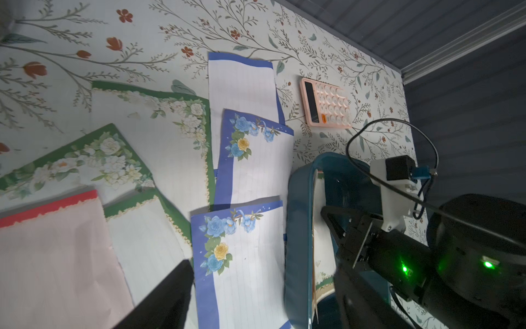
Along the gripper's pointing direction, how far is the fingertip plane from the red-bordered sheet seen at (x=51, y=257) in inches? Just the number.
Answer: 1.8
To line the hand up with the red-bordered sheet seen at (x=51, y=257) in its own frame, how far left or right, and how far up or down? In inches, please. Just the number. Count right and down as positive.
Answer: (-7.2, 2.0)
